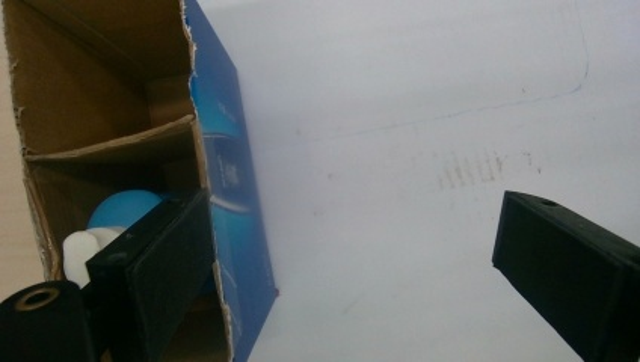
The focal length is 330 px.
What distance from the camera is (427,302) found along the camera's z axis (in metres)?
0.35

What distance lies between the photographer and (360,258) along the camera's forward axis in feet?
1.17

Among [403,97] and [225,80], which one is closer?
[225,80]

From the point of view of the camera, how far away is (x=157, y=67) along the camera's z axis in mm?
309

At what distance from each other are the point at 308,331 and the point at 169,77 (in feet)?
0.99

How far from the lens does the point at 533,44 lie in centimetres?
37.3

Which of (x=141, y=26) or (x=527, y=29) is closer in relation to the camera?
(x=141, y=26)

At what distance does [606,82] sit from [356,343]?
0.41 metres

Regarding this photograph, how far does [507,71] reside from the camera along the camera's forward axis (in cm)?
37.1

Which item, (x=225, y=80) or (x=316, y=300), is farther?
(x=316, y=300)

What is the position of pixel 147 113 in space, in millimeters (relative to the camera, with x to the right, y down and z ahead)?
(-172, -67, 323)

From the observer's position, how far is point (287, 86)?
0.37 meters

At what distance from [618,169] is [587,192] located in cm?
4.3

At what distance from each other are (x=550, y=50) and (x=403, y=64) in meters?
0.17

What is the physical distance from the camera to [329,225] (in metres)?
0.36

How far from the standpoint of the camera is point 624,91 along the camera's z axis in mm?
370

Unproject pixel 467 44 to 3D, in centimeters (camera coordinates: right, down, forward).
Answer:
(16.8, -15.7, 37.2)
